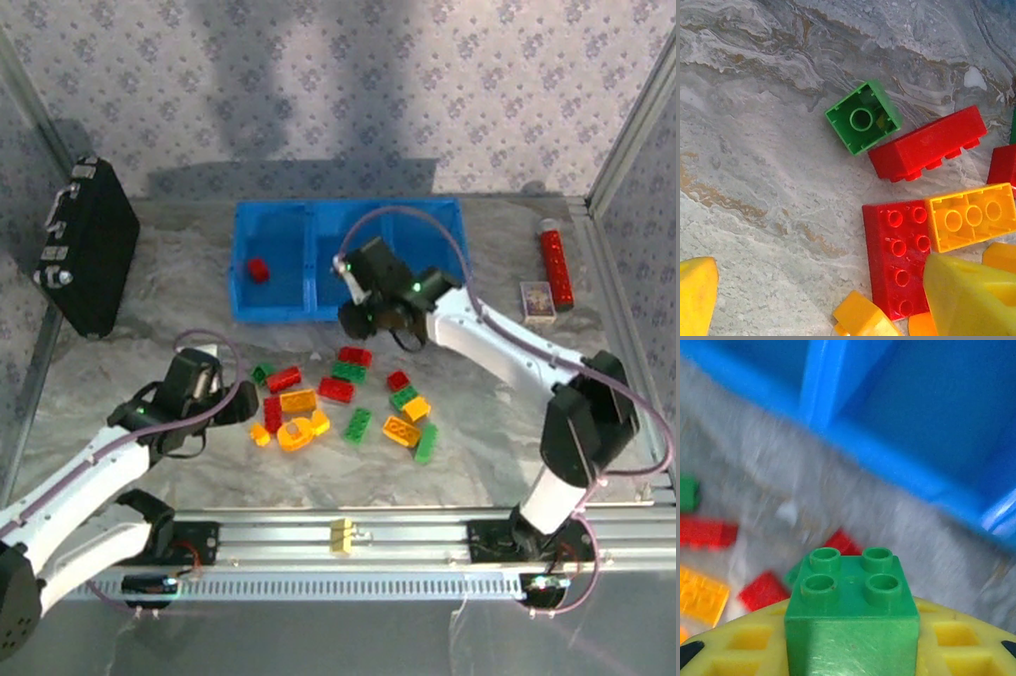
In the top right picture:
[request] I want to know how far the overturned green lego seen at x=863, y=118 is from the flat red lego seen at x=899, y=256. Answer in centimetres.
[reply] Best guess: 8.0 centimetres.
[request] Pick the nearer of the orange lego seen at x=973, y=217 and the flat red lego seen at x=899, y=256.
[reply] I'd say the flat red lego.
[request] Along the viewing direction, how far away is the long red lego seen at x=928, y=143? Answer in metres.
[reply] 0.152 metres or so.
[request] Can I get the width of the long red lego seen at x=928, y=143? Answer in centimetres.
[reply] It measures about 2.5 centimetres.
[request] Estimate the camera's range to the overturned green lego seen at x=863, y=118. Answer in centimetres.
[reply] Around 16.1 centimetres.
